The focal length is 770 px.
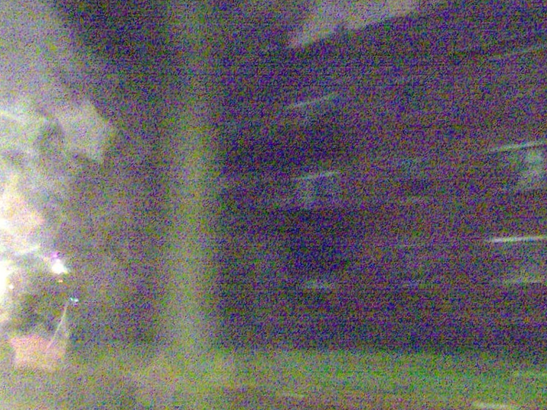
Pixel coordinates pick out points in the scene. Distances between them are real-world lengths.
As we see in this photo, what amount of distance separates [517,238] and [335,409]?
14.3 m

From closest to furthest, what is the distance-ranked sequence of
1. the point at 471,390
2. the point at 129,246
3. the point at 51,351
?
the point at 471,390 → the point at 51,351 → the point at 129,246

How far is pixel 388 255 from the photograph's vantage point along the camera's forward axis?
1023 inches

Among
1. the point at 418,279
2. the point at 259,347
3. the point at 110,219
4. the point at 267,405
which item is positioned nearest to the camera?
the point at 267,405

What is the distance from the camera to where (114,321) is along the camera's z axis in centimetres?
1806

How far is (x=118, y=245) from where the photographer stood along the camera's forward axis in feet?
65.4

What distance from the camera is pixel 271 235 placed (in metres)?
22.6

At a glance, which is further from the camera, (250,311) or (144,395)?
(250,311)

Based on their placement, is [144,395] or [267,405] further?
[144,395]

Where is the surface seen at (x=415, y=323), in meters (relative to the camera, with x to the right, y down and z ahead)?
(4.75, 3.83, 25.10)

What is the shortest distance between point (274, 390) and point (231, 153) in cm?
1130

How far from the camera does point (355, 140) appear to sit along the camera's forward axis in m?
27.4

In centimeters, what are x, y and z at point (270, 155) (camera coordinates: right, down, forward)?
(-7, -137, 2287)

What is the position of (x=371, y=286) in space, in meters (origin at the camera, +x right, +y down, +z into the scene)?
(3.40, 2.76, 26.47)

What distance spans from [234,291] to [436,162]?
881cm

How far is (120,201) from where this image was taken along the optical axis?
2083 centimetres

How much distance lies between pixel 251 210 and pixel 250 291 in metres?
3.17

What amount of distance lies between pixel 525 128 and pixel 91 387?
49.3 feet

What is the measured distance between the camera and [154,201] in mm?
21545

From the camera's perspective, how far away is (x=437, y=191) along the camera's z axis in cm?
2493

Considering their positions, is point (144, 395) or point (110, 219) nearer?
point (144, 395)

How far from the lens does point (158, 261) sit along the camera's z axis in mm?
21194

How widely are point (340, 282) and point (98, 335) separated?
10677 mm
